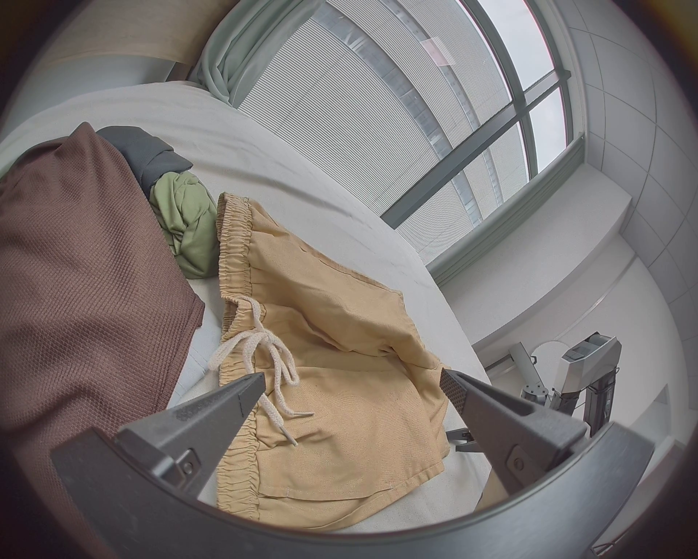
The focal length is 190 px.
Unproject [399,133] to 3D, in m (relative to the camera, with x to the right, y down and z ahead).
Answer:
(0.329, -0.952, 1.007)

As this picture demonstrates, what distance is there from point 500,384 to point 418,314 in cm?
235.7

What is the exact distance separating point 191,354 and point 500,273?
2335 mm

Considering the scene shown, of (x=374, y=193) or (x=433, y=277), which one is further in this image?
(x=433, y=277)

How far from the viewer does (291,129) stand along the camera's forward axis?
0.852 meters

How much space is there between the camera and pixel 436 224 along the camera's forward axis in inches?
61.98

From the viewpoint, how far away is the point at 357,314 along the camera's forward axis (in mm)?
193

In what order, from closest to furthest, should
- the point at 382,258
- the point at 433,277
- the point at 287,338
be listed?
the point at 287,338 → the point at 382,258 → the point at 433,277

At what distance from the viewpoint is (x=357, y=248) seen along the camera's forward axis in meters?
0.539

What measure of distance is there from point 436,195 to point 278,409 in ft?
5.394

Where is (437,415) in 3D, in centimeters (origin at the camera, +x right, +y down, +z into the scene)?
(15.3, 23.3, 26.3)

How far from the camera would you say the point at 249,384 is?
0.073m

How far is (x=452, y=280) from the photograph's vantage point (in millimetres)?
1998

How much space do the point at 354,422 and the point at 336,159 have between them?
1.270m

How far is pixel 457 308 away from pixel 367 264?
72.09 inches

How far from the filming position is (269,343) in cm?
14.9

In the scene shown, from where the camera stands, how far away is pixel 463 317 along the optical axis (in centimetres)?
183.0

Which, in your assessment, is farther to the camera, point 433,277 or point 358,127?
point 433,277

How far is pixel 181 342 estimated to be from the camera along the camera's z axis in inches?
4.07

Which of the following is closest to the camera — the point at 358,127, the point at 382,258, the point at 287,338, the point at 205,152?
the point at 287,338

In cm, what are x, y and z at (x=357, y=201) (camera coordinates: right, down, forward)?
(5.4, -49.2, 112.3)

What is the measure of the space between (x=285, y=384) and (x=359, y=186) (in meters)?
1.333

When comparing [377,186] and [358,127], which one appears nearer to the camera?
[358,127]
